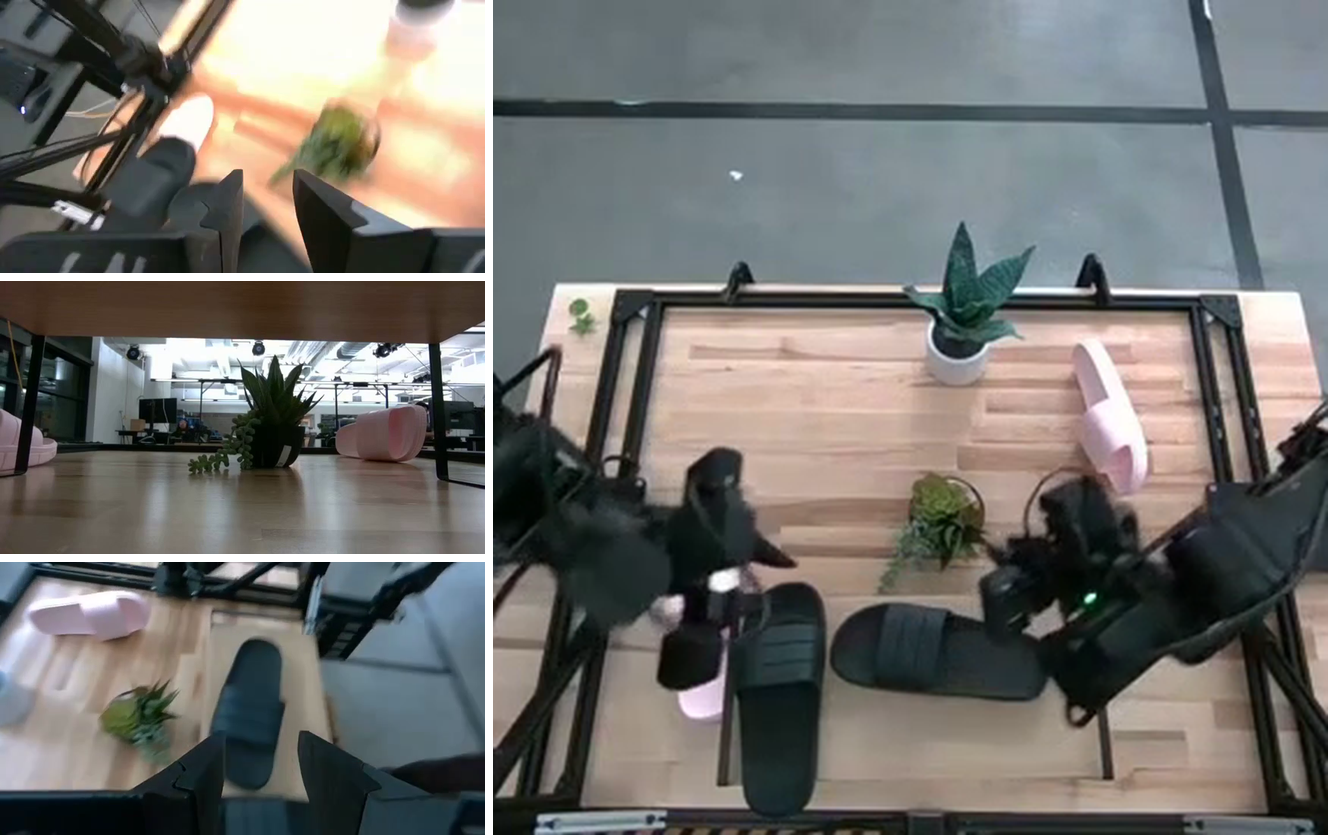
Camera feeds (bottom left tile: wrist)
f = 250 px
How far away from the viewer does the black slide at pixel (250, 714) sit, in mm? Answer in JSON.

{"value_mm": 330}

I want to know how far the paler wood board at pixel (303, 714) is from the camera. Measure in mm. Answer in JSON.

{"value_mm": 402}

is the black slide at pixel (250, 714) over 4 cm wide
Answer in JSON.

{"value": true}

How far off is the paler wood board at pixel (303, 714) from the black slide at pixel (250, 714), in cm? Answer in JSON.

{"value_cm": 11.4}

